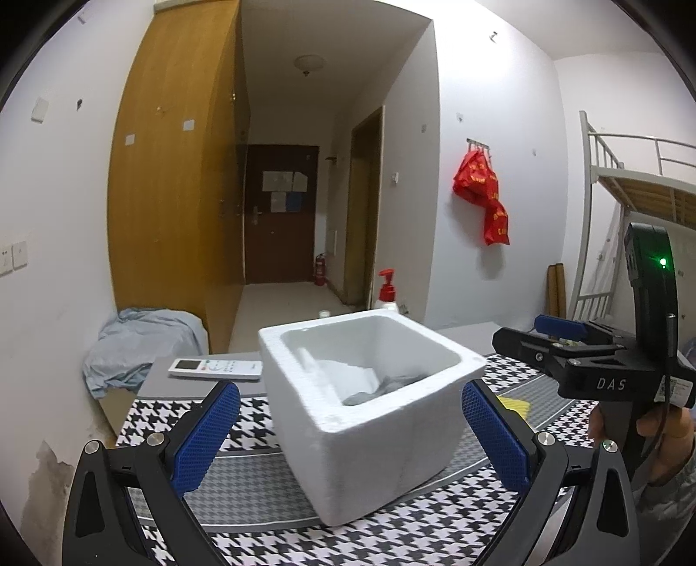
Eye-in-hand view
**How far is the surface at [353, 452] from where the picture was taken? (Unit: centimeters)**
About 16.4cm

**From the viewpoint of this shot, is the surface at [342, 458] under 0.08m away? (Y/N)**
N

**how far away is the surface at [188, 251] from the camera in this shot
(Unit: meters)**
About 1.179m

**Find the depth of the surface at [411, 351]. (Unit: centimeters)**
About 30.8cm

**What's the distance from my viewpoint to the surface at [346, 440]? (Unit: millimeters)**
About 157mm

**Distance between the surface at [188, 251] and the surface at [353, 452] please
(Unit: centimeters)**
About 136.1cm

